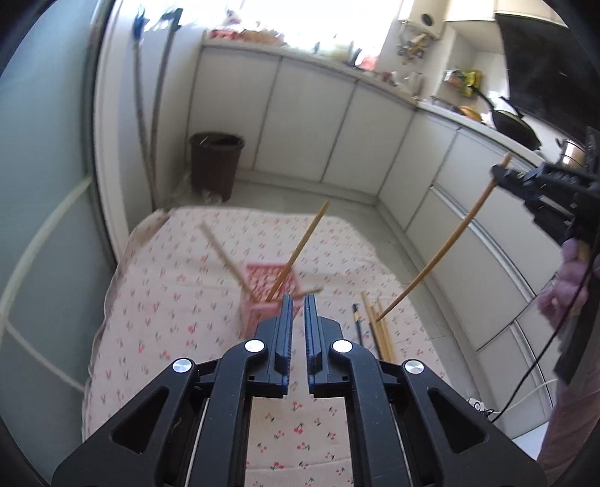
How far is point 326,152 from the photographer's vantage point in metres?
1.215

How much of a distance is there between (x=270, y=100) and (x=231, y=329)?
3.493 ft

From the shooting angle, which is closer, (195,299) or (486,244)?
(195,299)

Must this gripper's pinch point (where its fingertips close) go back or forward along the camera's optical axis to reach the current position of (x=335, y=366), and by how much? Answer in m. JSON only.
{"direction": "back", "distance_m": 0.055}

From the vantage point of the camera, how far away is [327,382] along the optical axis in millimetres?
68

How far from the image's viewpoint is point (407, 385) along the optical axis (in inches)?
2.33

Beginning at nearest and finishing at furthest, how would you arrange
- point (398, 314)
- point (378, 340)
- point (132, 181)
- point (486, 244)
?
1. point (378, 340)
2. point (398, 314)
3. point (132, 181)
4. point (486, 244)

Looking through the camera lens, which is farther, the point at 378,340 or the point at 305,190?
the point at 305,190

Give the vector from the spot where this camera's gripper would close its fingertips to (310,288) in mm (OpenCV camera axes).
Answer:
(21, 52, 322)

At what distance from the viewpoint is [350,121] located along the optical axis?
1.103 metres

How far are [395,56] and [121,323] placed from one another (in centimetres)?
211.0

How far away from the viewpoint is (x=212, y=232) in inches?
19.40

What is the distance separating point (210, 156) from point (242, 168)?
357 mm

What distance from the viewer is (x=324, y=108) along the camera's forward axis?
1.045m

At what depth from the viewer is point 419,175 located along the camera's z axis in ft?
3.504

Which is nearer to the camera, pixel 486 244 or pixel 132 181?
pixel 132 181

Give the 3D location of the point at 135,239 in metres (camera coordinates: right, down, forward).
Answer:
(-0.366, -0.011, 0.419)

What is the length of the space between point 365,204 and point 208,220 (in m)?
1.191

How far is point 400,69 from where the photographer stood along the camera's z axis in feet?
4.238

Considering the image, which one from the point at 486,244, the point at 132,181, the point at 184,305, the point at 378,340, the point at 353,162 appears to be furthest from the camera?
the point at 353,162

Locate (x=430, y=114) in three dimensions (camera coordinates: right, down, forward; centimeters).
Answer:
(70.3, -69.9, 95.5)

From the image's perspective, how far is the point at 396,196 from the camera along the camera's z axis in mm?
1260

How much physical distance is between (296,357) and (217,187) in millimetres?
855

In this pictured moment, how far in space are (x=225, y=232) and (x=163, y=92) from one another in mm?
611

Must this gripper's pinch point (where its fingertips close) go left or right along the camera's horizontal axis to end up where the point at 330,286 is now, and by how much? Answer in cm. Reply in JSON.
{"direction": "right", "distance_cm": 6.2}

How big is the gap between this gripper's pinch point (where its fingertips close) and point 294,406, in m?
0.236

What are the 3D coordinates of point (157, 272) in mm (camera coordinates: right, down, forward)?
(-266, 52, 373)
